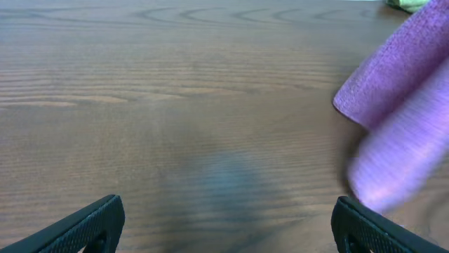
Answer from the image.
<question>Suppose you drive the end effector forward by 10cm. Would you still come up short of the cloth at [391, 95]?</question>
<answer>yes</answer>
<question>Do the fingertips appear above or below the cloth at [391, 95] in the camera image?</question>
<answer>below</answer>
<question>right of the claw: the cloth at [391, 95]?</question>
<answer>yes</answer>
